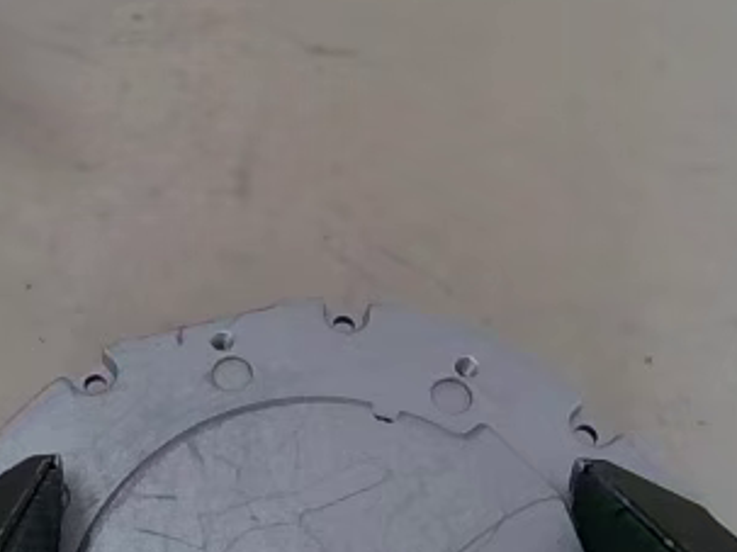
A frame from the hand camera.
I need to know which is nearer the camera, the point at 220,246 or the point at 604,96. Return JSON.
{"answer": "point at 220,246"}
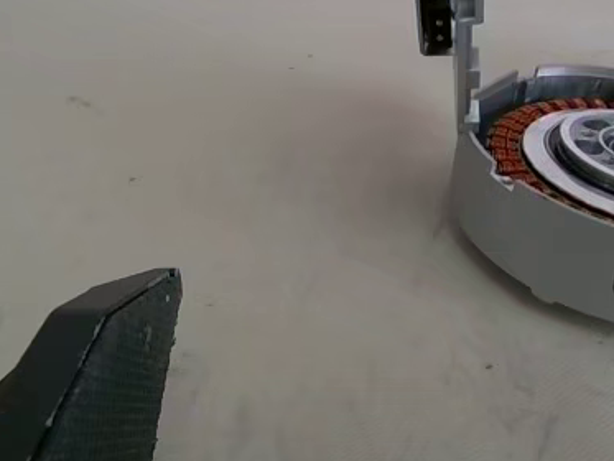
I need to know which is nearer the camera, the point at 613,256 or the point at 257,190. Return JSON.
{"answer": "point at 613,256"}
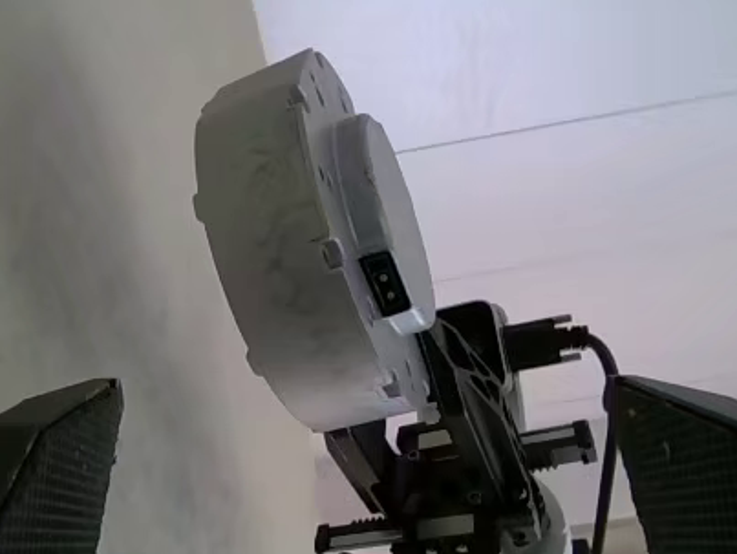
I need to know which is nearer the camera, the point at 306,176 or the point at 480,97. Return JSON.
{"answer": "point at 306,176"}
